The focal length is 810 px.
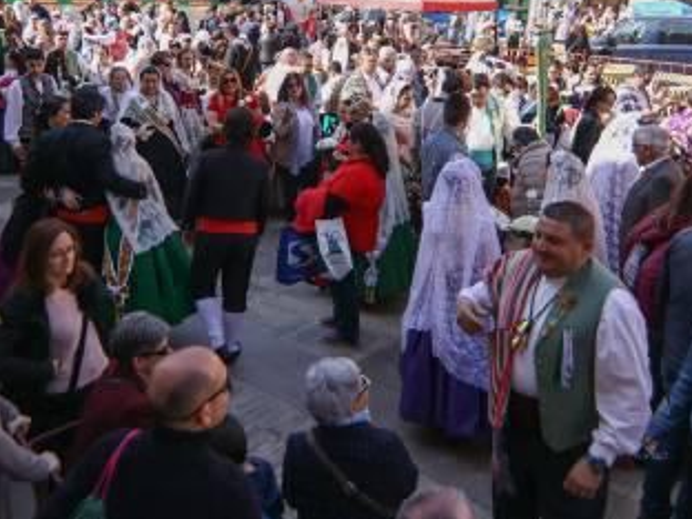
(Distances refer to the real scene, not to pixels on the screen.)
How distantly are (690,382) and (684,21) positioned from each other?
17112 mm

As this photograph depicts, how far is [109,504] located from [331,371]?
0.88m

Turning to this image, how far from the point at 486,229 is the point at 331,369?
207cm

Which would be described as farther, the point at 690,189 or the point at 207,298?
the point at 207,298

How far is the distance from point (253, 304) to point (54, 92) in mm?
4196

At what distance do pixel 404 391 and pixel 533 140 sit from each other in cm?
298

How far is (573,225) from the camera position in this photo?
2718 millimetres

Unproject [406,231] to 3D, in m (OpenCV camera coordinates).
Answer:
(0.45, -0.23, 6.21)

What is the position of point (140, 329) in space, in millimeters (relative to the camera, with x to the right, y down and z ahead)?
(-685, 225, 2695)

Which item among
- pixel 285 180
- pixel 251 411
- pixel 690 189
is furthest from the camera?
pixel 285 180

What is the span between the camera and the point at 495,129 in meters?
7.43

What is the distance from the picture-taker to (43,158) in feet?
14.0

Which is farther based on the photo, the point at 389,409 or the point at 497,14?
the point at 497,14

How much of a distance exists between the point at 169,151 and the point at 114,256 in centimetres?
106

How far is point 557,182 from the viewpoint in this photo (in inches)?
207

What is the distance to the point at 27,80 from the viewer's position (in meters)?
8.83

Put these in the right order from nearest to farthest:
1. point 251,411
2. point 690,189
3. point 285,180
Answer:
point 690,189
point 251,411
point 285,180

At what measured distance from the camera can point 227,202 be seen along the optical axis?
15.6 feet

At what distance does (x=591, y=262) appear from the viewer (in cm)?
281

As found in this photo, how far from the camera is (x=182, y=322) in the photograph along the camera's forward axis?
475cm

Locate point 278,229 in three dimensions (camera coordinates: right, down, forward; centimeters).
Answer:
(-68, -31, 800)

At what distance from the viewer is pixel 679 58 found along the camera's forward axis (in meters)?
17.6

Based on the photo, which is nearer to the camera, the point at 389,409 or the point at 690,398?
the point at 690,398
